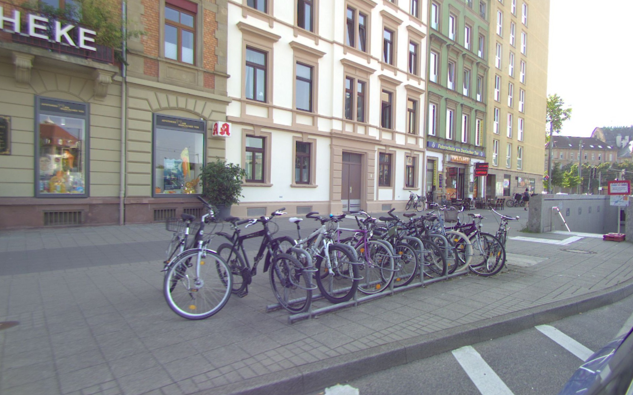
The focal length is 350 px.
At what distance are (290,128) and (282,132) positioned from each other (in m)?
0.41

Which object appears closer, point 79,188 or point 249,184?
point 79,188

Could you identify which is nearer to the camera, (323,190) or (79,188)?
(79,188)

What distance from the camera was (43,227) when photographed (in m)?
9.67

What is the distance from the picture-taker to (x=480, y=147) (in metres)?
27.9

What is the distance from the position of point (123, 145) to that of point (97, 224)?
247cm

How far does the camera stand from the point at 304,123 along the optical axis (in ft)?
51.8

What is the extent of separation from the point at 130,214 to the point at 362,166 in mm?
11660

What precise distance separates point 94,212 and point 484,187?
2757 cm

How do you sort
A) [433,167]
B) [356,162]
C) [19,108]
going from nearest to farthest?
1. [19,108]
2. [356,162]
3. [433,167]

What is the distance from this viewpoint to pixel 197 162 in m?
13.0

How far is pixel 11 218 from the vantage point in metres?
9.22

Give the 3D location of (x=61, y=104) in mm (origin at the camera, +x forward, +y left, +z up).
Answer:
(9852, 7332, 2572)

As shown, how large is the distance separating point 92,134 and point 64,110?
0.91 m

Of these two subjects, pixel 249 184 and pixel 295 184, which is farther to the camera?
pixel 295 184

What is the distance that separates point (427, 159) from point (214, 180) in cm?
1544

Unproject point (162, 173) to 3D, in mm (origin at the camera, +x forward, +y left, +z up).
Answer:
(12388, 5560, 858)

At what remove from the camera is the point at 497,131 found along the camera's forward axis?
30003mm

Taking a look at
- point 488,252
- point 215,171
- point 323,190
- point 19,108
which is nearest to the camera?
point 488,252

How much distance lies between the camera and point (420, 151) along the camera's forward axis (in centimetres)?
2224

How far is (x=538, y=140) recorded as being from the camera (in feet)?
120

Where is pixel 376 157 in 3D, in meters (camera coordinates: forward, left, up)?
(19.38, -3.39, 2.19)

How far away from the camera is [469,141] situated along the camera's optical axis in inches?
1055
